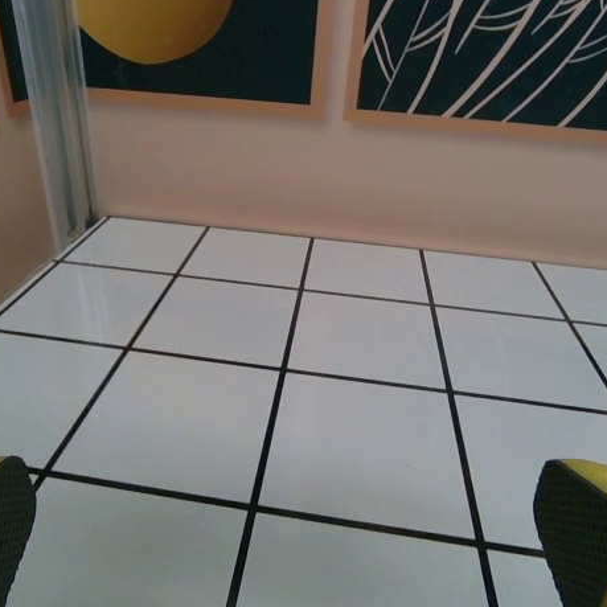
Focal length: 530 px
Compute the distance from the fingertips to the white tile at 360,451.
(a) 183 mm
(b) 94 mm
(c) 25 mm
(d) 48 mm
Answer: a
